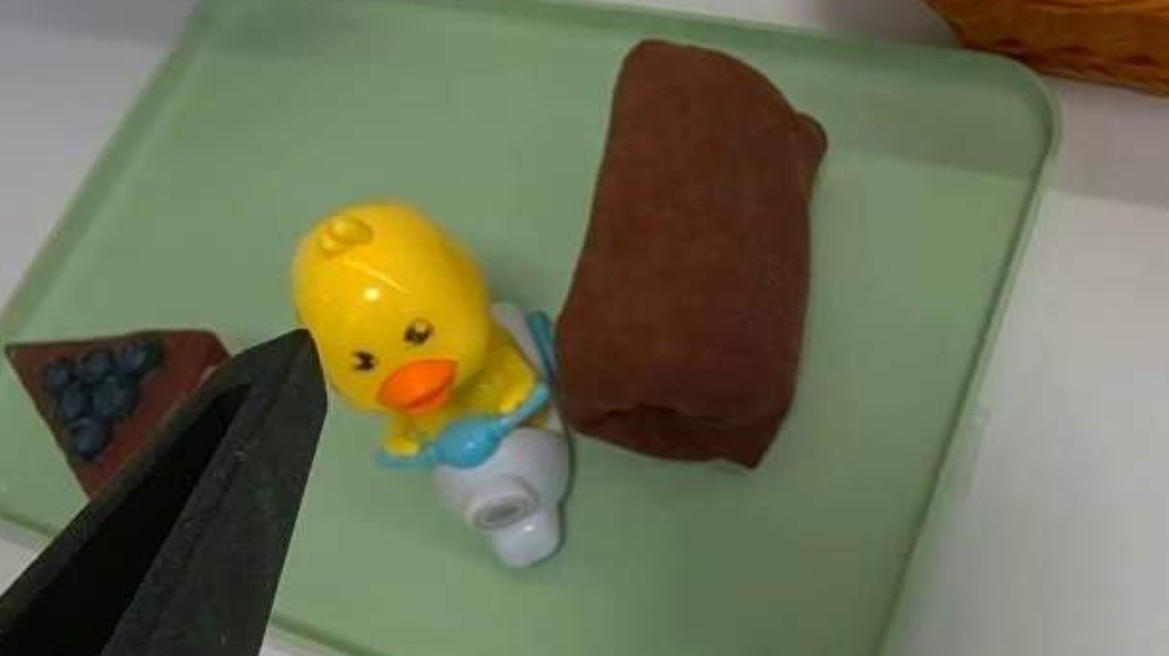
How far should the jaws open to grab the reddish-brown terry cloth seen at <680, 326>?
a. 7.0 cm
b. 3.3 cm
a.

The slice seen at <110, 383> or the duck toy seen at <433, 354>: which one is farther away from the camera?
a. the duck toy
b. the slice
b.

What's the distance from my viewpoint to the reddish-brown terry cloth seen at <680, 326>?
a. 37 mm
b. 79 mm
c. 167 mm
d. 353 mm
d.

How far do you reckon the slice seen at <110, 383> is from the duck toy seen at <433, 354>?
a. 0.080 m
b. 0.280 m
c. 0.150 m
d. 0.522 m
c.

